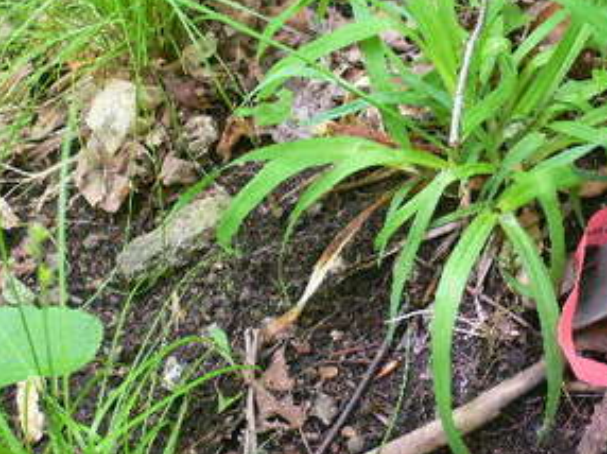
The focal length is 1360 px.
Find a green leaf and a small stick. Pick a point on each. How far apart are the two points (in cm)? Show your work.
Green leaf: pixel (542, 308), depth ≈ 81.3 cm
Small stick: pixel (470, 54), depth ≈ 80.7 cm
Difference in the image plane ≈ 15.8 cm
Depth difference = 81.3 − 80.7 = 0.6 cm
Distance = √(difference in the image plane² + depth difference²) = √(15.8² + 0.6²) = 15.8 cm
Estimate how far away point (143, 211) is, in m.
1.020
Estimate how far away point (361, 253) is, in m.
0.939
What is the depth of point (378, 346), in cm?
89.5
